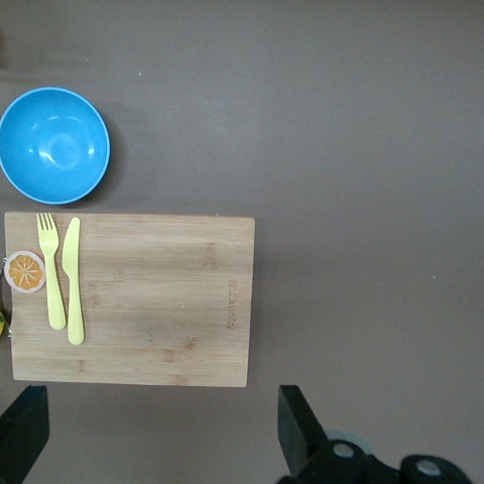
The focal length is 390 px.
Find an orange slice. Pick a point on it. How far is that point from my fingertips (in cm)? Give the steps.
Where the fingertips would meet: pixel (164, 394), depth ≈ 16.4 cm
Orange slice: pixel (25, 272), depth ≈ 51.9 cm
Forward = object depth - fingertip depth = 51.9 - 16.4 = 35.5 cm
Right of the fingertips ≈ -20.7 cm
Down from the fingertips ≈ -2.7 cm
Straight-line distance = sqrt(forward^2 + right^2 + down^2) = sqrt(35.5^2 + (-20.7)^2 + (-2.7)^2) = 41.2 cm
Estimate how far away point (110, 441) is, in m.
0.574
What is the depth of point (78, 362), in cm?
54.2
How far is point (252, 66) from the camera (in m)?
0.494
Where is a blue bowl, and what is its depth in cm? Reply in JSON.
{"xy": [51, 143], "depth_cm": 49.6}
